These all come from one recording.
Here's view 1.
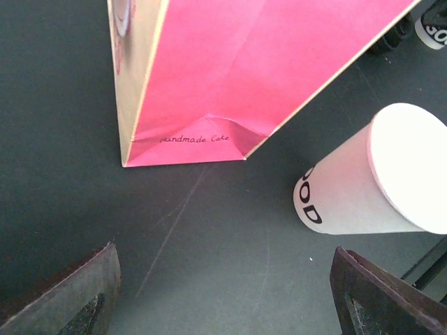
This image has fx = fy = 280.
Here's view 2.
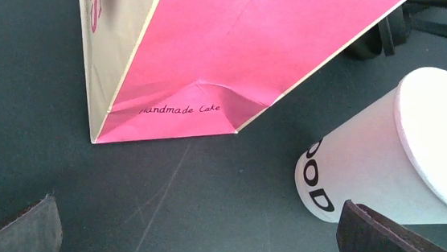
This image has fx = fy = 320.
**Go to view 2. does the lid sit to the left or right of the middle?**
Right.

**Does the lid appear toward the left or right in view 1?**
Right.

